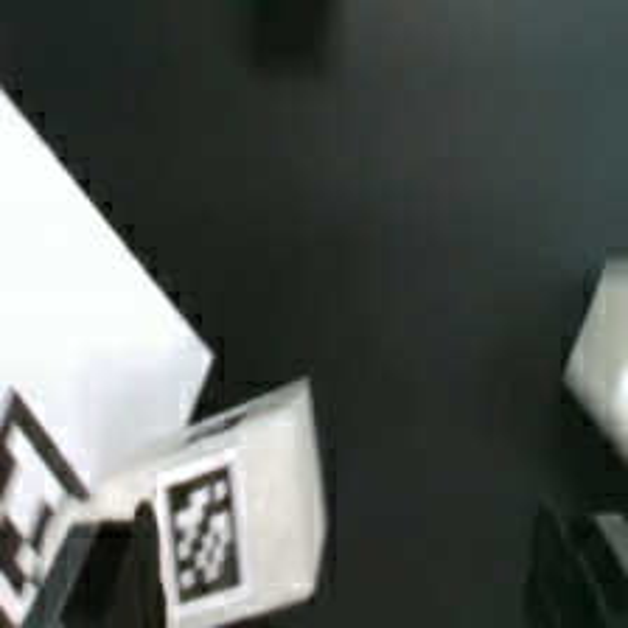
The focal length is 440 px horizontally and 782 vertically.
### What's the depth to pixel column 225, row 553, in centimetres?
Estimated at 12.9 cm.

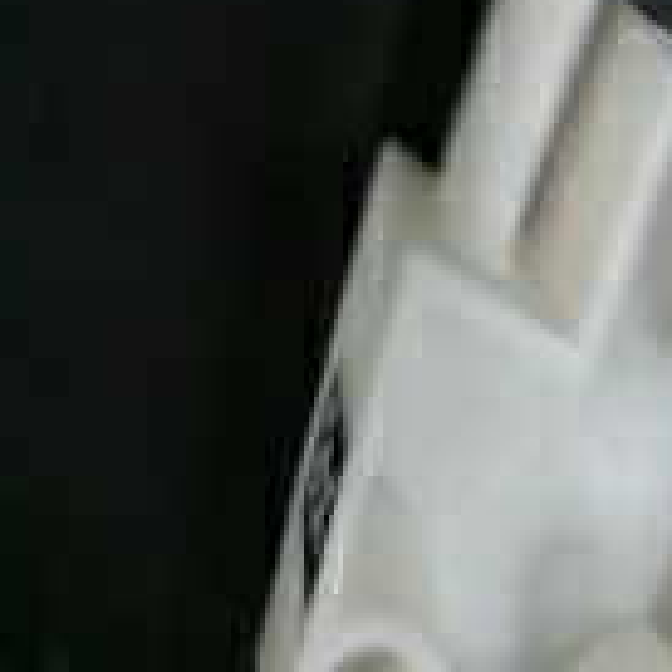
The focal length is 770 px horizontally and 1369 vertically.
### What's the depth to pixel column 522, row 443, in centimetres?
Estimated at 16.5 cm.

